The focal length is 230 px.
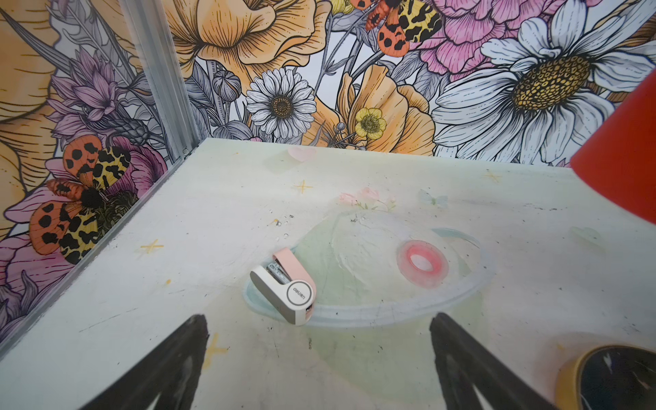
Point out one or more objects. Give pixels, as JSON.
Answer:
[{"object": "red glass", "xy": [624, 160]}]

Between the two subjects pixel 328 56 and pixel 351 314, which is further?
pixel 328 56

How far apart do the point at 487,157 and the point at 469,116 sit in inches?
3.96

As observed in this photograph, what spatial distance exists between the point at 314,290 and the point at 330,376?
5.9cm

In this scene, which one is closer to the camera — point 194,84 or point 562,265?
point 562,265

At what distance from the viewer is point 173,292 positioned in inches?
8.55

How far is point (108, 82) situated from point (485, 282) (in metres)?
0.513

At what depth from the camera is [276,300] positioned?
0.199 m

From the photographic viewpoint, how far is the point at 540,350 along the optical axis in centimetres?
19.7

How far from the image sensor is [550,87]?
380 mm

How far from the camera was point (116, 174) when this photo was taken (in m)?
0.329

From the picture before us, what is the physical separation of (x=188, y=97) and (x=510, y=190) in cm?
57.6

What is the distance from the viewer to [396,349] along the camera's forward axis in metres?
0.191

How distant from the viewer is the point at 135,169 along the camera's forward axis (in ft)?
1.185

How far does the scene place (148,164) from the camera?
38.9 centimetres

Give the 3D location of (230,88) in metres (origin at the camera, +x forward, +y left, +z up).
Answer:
(0.415, 0.161, 0.183)

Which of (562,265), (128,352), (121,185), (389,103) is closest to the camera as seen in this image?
(128,352)

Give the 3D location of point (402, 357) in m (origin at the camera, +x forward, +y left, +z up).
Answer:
(0.188, -0.068, -0.122)
